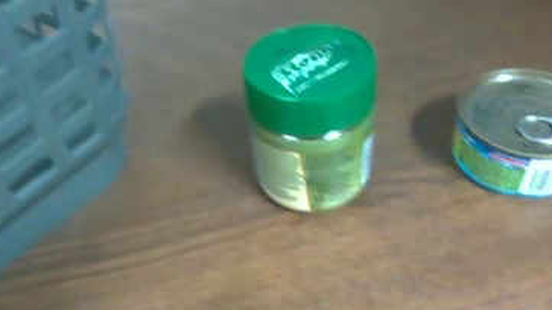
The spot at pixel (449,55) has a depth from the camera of 0.38 m.
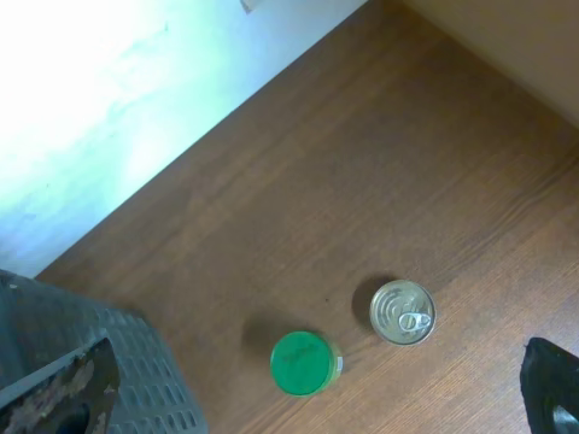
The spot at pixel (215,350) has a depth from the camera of 0.53 m.
